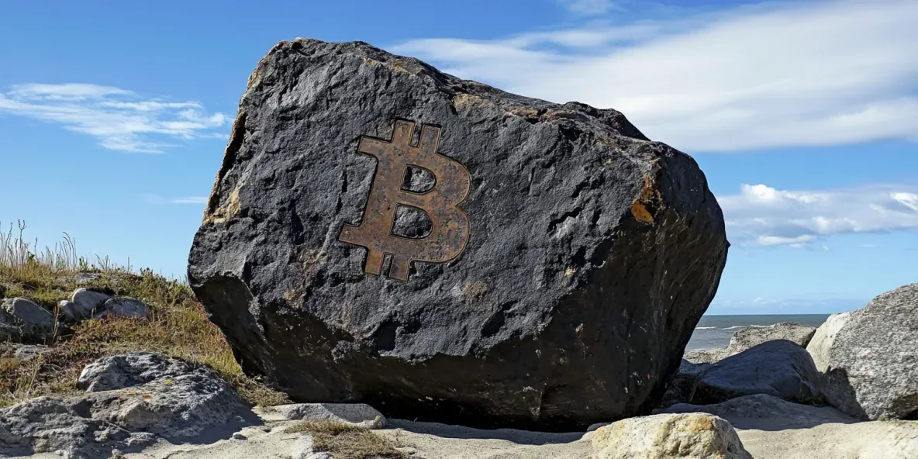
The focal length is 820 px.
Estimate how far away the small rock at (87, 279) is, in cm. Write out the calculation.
Opposite edges: (73, 278), (101, 278)
Actual size ≈ 33.4 cm
Size in the image = 101 - 73 = 28 px
Distance from the camera = focal length × actual size / size in the image = 820 × 33.4 / 28 = 978.1 cm
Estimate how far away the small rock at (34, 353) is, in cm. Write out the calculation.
Opposite edges: (14, 350), (52, 350)
Actual size ≈ 32.9 cm
Size in the image = 52 - 14 = 38 px
Distance from the camera = focal length × actual size / size in the image = 820 × 32.9 / 38 = 709.9 cm
